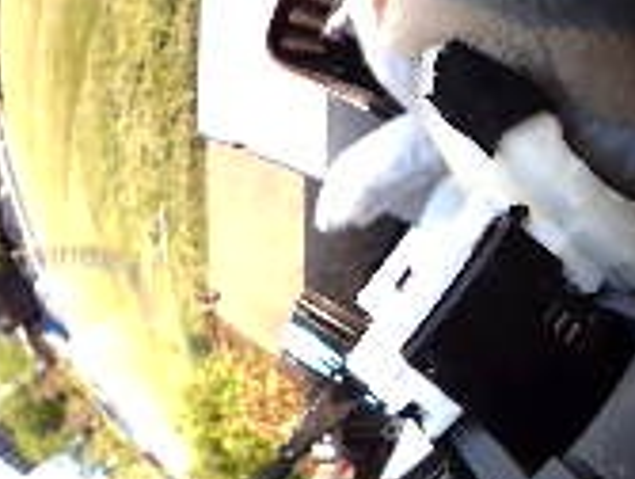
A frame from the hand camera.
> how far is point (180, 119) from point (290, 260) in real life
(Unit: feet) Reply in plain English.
Point (290, 260) and point (180, 119) are 3.3 ft apart.
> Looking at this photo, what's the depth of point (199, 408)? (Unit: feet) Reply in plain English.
The z-distance from the camera to point (199, 408) is 5.7 ft.
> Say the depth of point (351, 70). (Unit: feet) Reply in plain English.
Looking through the camera, point (351, 70) is about 1.4 ft away.
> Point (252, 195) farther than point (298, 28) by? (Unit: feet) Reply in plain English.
In this image, point (252, 195) is behind point (298, 28) by roughly 3.5 ft.
